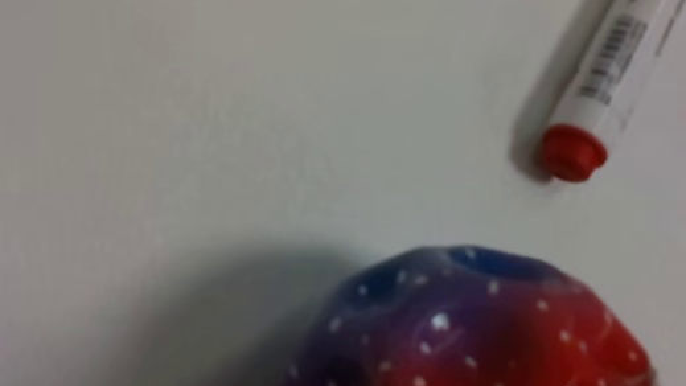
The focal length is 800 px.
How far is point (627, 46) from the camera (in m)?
0.182
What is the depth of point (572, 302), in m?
0.119
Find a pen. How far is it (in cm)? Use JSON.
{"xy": [595, 109], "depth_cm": 17.6}
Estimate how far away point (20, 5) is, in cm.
13.2
